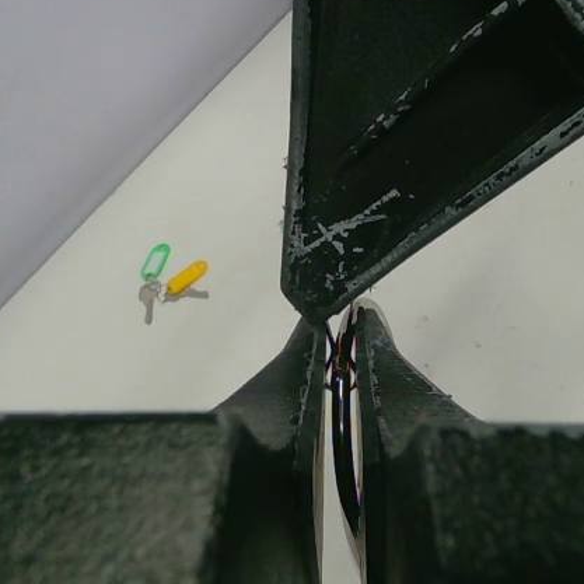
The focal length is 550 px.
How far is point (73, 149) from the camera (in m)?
0.68
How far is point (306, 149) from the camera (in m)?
0.11
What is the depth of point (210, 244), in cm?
59.0
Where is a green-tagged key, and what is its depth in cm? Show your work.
Pixel: (153, 268)
Endpoints: (146, 280), (165, 243)
Apparent size = √((165 − 146)² + (280 − 243)²) = 42 px
Real size ≈ 4.6 cm
Distance from the camera = focal length × real size ÷ apparent size = 550 × 4.6 ÷ 42 = 60.2 cm
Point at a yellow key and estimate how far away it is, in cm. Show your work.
Pixel: (193, 272)
Endpoints: (166, 292), (206, 264)
Apparent size = √((206 − 166)² + (292 − 264)²) = 49 px
Real size ≈ 4.9 cm
Distance from the camera = focal length × real size ÷ apparent size = 550 × 4.9 ÷ 49 = 55.0 cm
